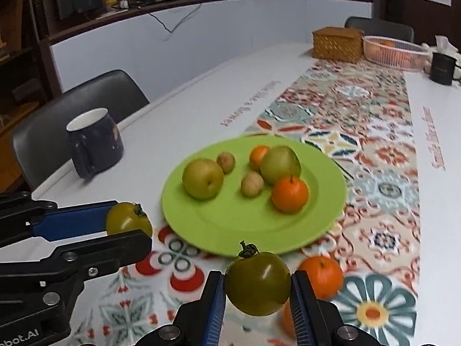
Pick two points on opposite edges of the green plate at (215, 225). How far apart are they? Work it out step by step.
Physical size ~ 21.6 cm
Edge pixels: (162, 200), (346, 190)
Size in pixels = sqrt((346 - 162)**2 + (200 - 190)**2) = 184 px
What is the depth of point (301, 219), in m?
0.298
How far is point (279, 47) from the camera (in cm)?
104.8
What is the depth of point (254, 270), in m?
0.107
